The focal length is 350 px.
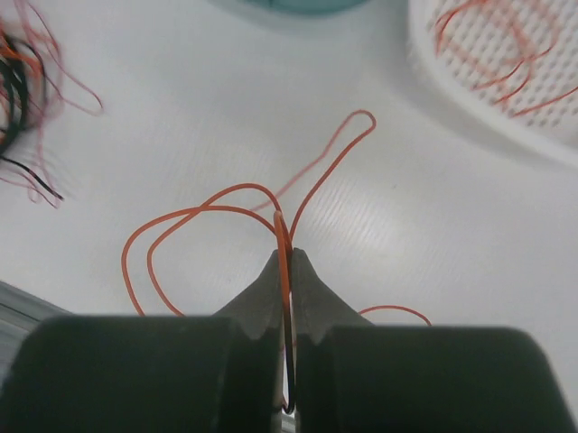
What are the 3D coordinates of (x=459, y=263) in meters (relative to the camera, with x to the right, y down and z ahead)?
(0.169, 0.043, 0.350)

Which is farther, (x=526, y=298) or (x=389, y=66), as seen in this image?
(x=526, y=298)

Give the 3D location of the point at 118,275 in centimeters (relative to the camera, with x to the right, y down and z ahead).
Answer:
(-17.2, 5.5, 35.1)

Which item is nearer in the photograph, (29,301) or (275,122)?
(275,122)

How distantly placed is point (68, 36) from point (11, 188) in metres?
0.156

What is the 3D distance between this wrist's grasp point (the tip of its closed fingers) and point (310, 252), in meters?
0.200

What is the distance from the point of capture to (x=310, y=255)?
1.144 feet

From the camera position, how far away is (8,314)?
358 mm

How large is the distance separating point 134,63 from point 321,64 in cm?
17.5

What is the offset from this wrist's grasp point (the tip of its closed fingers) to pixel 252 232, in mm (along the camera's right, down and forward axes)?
(-35, -7, 196)

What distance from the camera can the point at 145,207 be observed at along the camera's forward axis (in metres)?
0.342

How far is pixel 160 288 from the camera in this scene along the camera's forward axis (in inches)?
13.91

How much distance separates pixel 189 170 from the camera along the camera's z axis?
338 mm

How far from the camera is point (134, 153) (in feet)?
1.102

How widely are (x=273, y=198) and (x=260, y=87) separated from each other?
0.105m

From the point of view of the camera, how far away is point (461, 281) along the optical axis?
352 mm

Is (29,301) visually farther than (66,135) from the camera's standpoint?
Yes

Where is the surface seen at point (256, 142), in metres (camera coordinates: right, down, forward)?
(-0.031, -0.074, 0.335)

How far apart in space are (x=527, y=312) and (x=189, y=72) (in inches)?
16.13

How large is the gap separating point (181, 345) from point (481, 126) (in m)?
0.370

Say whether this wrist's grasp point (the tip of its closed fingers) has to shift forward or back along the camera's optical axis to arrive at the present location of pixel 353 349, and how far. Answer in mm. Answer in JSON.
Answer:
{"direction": "back", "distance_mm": 117}

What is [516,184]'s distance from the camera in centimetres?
33.9

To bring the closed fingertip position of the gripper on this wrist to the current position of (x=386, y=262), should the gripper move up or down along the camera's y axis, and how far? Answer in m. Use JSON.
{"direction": "down", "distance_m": 0.023}

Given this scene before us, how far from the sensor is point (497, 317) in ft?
1.170

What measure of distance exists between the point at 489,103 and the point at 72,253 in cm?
42.8
